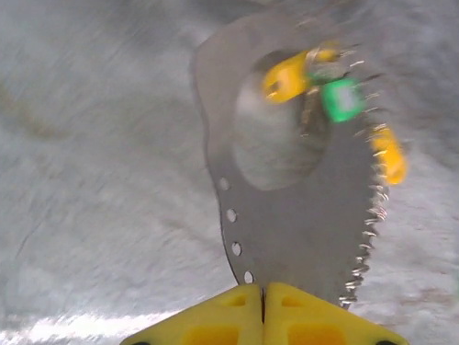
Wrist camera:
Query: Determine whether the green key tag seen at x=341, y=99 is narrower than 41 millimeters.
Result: Yes.
